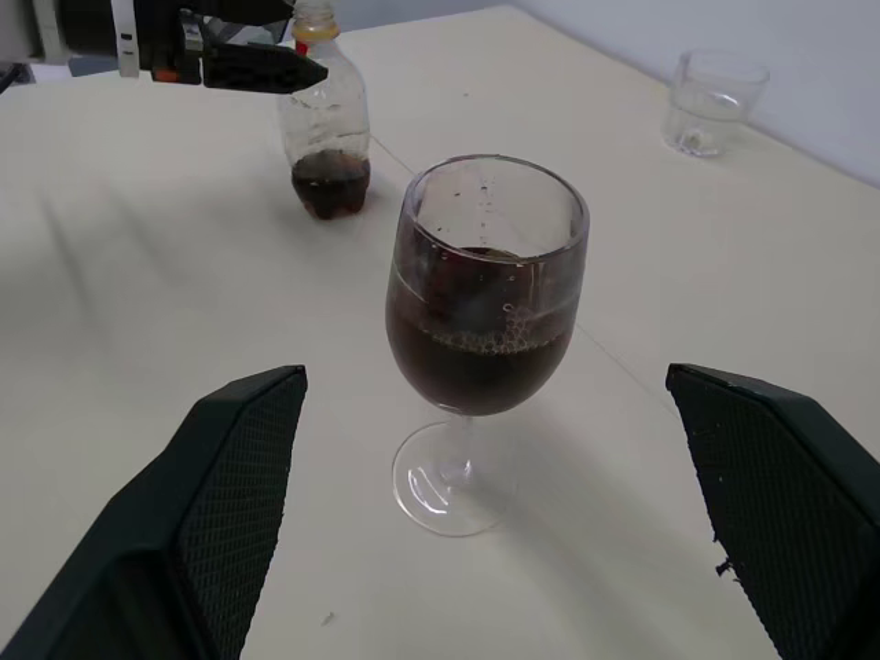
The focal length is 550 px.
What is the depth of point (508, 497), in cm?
29.9
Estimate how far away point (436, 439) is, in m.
0.32
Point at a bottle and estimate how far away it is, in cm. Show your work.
Pixel: (325, 123)
Edges: (279, 113), (367, 104)
Apparent size = sqrt((367 - 279)**2 + (113 - 104)**2) = 88 px
True size ~ 6.6 cm
Depth = focal length * true size / apparent size = 550 * 6.6 / 88 = 41.2 cm
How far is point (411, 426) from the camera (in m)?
0.33
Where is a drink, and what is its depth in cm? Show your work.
Pixel: (332, 179)
Edges: (293, 184), (367, 184)
Apparent size = 367 - 293 = 74 px
True size ~ 5.9 cm
Depth = focal length * true size / apparent size = 550 * 5.9 / 74 = 43.9 cm
